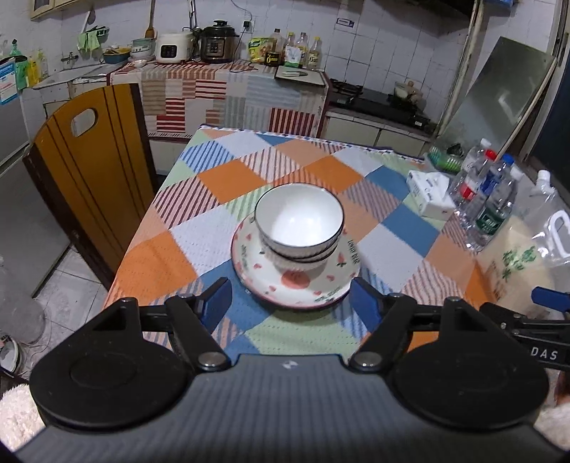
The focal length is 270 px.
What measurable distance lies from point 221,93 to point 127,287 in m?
1.293

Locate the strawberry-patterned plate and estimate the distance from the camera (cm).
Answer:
(296,281), 39.3 cm

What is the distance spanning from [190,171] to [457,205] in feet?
2.325

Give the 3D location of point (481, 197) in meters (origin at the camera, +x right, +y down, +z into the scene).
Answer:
(0.469, -0.056, 0.518)

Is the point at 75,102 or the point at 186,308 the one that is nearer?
the point at 186,308

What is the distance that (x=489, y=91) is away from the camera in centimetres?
89.0

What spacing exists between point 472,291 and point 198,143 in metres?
0.773

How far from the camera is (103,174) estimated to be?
553mm

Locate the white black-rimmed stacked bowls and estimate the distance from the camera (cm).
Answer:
(300,227), 35.6 cm

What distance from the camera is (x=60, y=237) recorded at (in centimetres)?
110.5

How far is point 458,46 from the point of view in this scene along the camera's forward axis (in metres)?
1.147

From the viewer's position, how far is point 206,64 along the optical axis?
1.373m

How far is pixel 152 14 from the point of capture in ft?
4.145

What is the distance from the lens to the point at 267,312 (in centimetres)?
37.4

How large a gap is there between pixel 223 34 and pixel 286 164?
1.241 meters

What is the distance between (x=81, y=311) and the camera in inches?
37.59

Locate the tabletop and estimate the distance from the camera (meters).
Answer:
(392, 227), 0.556 meters

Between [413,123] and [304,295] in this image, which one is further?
[413,123]

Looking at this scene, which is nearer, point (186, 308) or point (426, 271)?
point (186, 308)

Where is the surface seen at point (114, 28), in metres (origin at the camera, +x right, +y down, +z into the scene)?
(-1.307, -1.449, 1.272)
